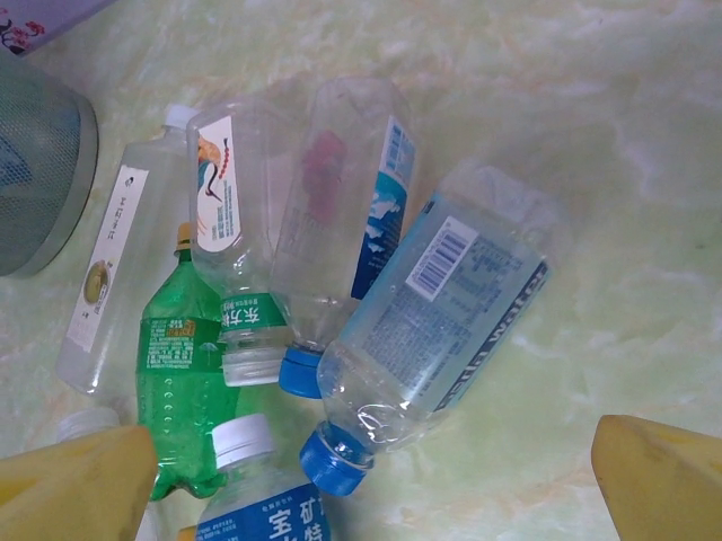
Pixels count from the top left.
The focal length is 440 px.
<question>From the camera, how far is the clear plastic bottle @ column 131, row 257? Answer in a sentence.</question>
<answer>I'd say 282 millimeters.</answer>
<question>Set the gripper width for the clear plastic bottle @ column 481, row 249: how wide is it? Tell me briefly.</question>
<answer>Just about 57 millimeters.</answer>
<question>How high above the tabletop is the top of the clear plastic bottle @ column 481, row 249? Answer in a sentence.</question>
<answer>It reaches 57 millimeters.</answer>
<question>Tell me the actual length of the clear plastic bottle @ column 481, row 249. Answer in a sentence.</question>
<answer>I'd guess 161 millimeters.</answer>
